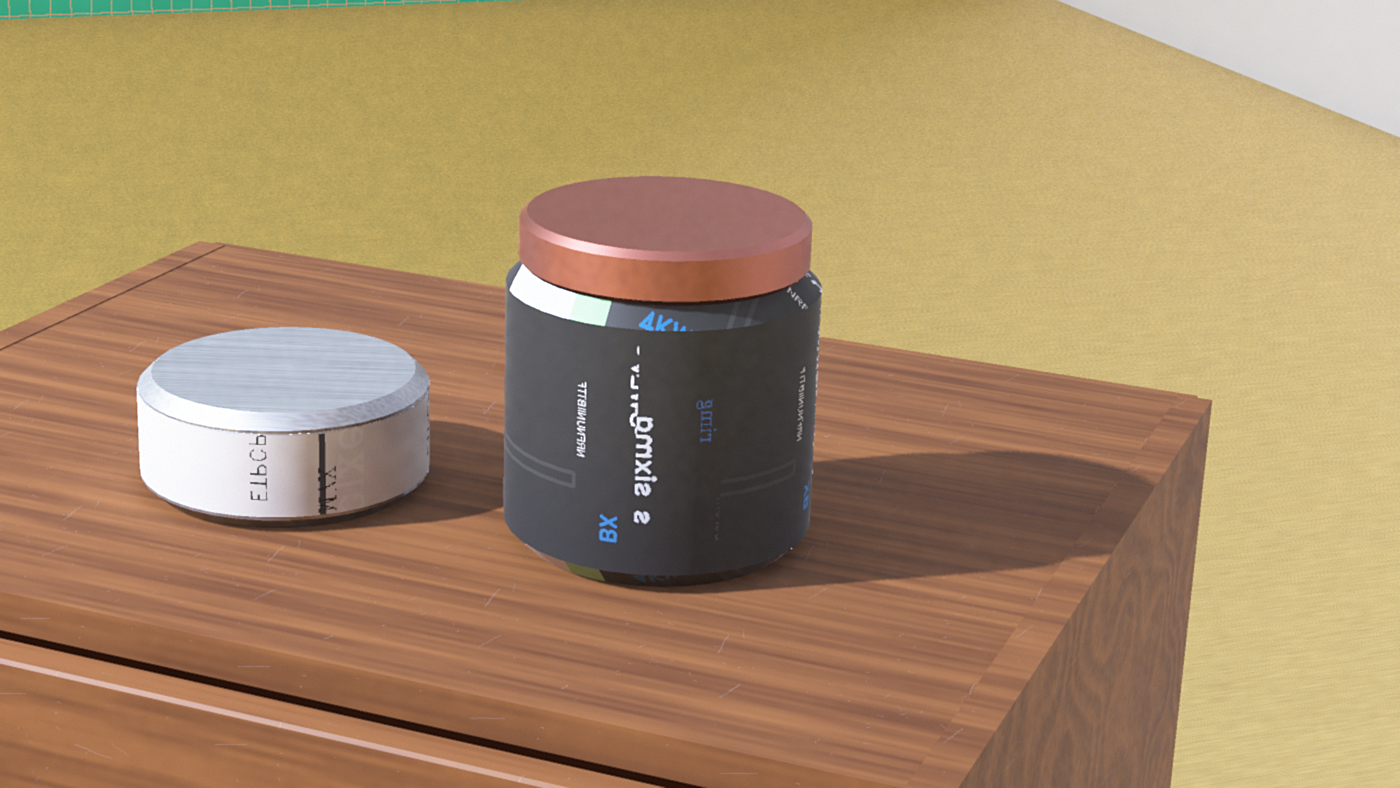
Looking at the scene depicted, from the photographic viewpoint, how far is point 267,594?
689mm

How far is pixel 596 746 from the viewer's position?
2.061 feet

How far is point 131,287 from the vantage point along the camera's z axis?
939 mm

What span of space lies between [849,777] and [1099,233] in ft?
7.351

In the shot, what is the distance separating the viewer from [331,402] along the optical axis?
0.730 metres

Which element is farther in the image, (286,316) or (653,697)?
(286,316)

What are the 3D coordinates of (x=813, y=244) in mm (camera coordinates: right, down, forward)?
(120, -158, 2713)

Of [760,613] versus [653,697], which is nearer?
[653,697]

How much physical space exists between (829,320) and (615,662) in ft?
5.980

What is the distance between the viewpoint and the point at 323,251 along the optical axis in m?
2.627

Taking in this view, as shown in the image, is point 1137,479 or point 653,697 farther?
point 1137,479

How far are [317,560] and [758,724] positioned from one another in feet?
0.495

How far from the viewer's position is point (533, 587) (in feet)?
2.295

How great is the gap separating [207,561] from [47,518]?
57 mm

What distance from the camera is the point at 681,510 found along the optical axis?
689mm

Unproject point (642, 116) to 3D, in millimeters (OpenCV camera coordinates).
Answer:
(-72, -349, 3230)

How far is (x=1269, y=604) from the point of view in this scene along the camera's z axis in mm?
1870
